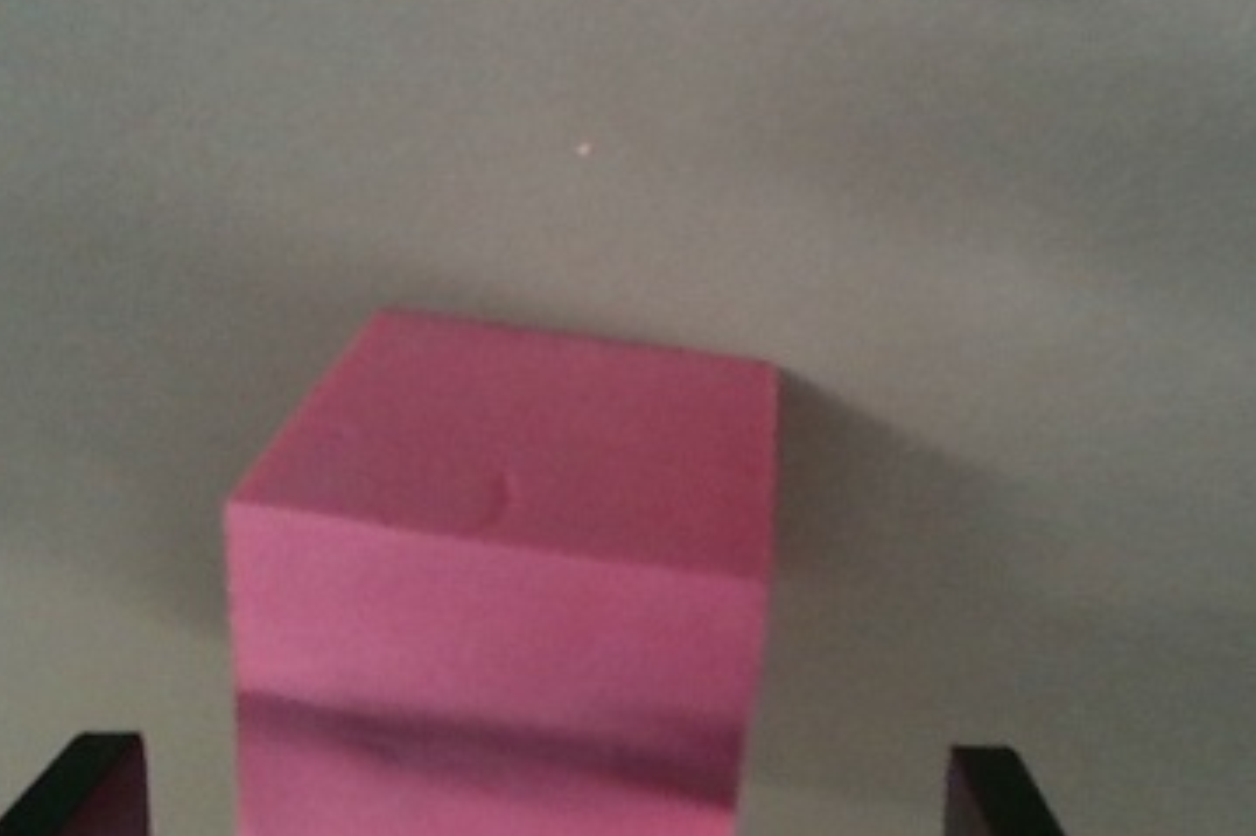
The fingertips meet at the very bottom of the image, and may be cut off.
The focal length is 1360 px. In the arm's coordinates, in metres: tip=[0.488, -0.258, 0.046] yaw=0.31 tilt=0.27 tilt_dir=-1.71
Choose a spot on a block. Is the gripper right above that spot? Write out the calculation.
Block: at (502, 536)
Where the gripper would land: (548, 810)
Gap right in the image ≈ -0.003 m
Gap up in the image ≈ 0.041 m
Image right, in the arm's axes = (cos(yaw), sin(yaw)) = (cos(0.31), sin(0.31)) = (0.952, 0.305)
Image up, in the arm's axes = (-sin(yaw), cos(yaw)) = (-0.305, 0.952)
Move = gap right × image right + gap up × image up = -0.003 × (0.952, 0.305) + 0.041 × (-0.305, 0.952) = (-0.015, 0.038) m
Goal = tip + move = (0.488, -0.258) + (-0.015, 0.038) = (0.473, -0.220) m
Distance to move = √((-0.015)² + 0.038²) = 0.041 m
Lined up (within 0.02 m)? 0.041 ≥ 0.02, so no
